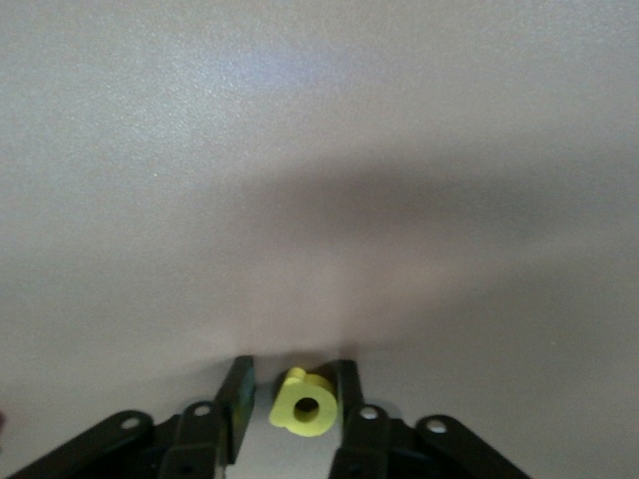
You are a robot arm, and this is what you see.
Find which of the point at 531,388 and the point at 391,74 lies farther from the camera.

the point at 531,388

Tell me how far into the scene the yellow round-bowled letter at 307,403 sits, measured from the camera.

~158 mm

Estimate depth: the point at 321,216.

~144 mm

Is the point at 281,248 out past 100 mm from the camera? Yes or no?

yes

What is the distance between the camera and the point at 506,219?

~142 mm

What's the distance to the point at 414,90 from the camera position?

~133 mm

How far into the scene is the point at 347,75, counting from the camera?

~133 mm

